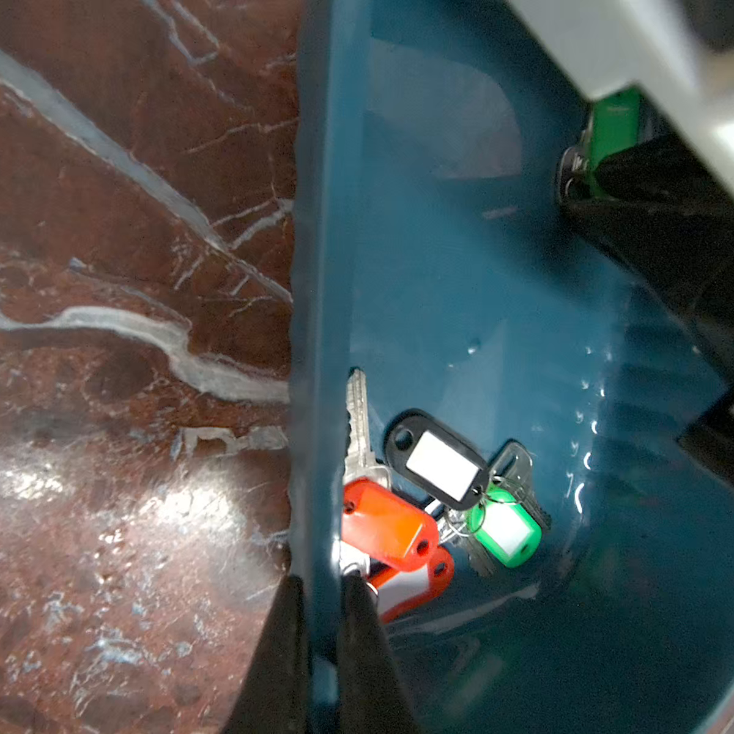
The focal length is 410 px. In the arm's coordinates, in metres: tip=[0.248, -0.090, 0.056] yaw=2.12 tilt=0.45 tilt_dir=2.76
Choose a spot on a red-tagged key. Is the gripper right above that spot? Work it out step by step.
Red-tagged key: at (388, 528)
Spot straight below the gripper: (272, 496)
Gap right in the picture ≈ 0.035 m
Gap up in the picture ≈ -0.011 m
Picture right, in the arm's axes = (cos(yaw), sin(yaw)) = (cos(2.12), sin(2.12)) = (-0.522, 0.853)
Picture up, in the arm's axes = (-sin(yaw), cos(yaw)) = (-0.853, -0.522)
Move = gap right * picture right + gap up * picture up = 0.035 * (-0.522, 0.853) + (-0.011) * (-0.853, -0.522) = (-0.009, 0.036) m
Target = tip + move = (0.248, -0.090) + (-0.009, 0.036) = (0.239, -0.054) m
Distance to move = sqrt((-0.009)^2 + 0.036^2) = 0.037 m
Lined up (within 0.02 m)? 0.037 >= 0.02, so no
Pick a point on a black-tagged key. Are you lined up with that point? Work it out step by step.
Black-tagged key: at (429, 454)
Spot straight below the gripper: (272, 496)
Gap right in the picture ≈ 0.055 m
Gap up in the picture ≈ 0.009 m
Picture right, in the arm's axes = (cos(yaw), sin(yaw)) = (cos(2.12), sin(2.12)) = (-0.522, 0.853)
Picture up, in the arm's axes = (-sin(yaw), cos(yaw)) = (-0.853, -0.522)
Move = gap right * picture right + gap up * picture up = 0.055 * (-0.522, 0.853) + 0.009 * (-0.853, -0.522) = (-0.036, 0.042) m
Target = tip + move = (0.248, -0.090) + (-0.036, 0.042) = (0.212, -0.048) m
Distance to move = sqrt((-0.036)^2 + 0.042^2) = 0.055 m
Lined up (within 0.02 m)? 0.055 >= 0.02, so no
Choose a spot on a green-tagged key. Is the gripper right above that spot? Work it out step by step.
Green-tagged key: at (503, 526)
Spot straight below the gripper: (272, 496)
Gap right in the picture ≈ 0.090 m
Gap up in the picture ≈ -0.025 m
Picture right, in the arm's axes = (cos(yaw), sin(yaw)) = (cos(2.12), sin(2.12)) = (-0.522, 0.853)
Picture up, in the arm's axes = (-sin(yaw), cos(yaw)) = (-0.853, -0.522)
Move = gap right * picture right + gap up * picture up = 0.090 * (-0.522, 0.853) + (-0.025) * (-0.853, -0.522) = (-0.026, 0.090) m
Target = tip + move = (0.248, -0.090) + (-0.026, 0.090) = (0.222, 0.000) m
Distance to move = sqrt((-0.026)^2 + 0.090^2) = 0.094 m
Lined up (within 0.02 m)? 0.094 >= 0.02, so no
